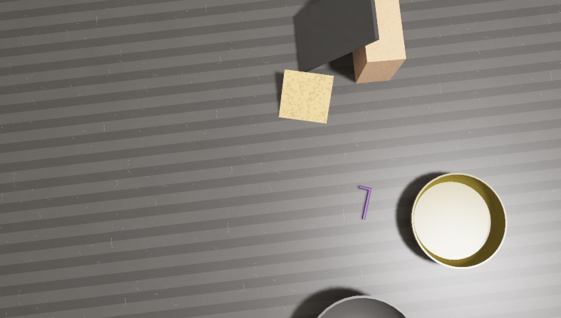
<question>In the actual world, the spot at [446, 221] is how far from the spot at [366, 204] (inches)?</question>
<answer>4.5 inches.</answer>
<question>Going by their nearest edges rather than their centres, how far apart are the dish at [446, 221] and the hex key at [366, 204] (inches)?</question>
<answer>2.3 inches.</answer>
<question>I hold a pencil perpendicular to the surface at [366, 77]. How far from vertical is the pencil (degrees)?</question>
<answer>90 deg.</answer>
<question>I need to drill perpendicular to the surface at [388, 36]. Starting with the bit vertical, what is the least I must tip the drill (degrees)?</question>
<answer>0 deg.</answer>
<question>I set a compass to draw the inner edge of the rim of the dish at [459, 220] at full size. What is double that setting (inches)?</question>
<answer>4.9 inches.</answer>
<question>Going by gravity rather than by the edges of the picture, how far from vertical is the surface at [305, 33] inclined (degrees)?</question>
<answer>39 deg.</answer>
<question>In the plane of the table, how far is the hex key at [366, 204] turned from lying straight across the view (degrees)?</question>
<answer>77 deg.</answer>
